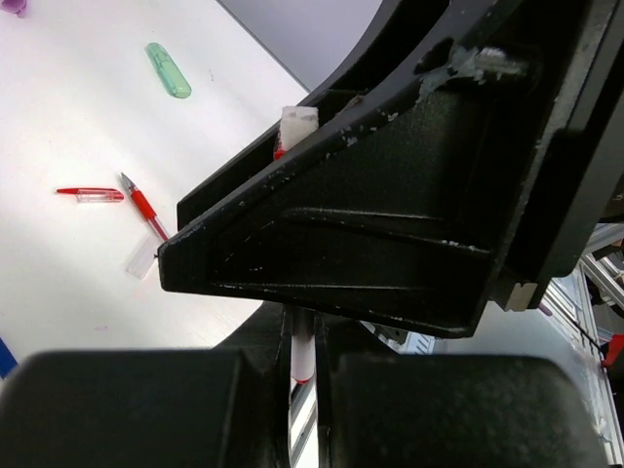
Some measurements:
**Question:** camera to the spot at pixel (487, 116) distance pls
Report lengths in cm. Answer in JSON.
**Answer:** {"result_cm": 8.4}

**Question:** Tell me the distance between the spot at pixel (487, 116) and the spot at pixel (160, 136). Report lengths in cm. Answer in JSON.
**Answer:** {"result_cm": 40.0}

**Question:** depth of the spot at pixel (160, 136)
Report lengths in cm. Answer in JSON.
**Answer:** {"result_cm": 41.6}

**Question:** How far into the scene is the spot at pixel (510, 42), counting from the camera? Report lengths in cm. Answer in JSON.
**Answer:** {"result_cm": 7.5}

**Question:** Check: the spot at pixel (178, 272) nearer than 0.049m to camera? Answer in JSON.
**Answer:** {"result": false}

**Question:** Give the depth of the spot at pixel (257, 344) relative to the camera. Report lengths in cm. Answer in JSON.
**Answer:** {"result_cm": 8.2}

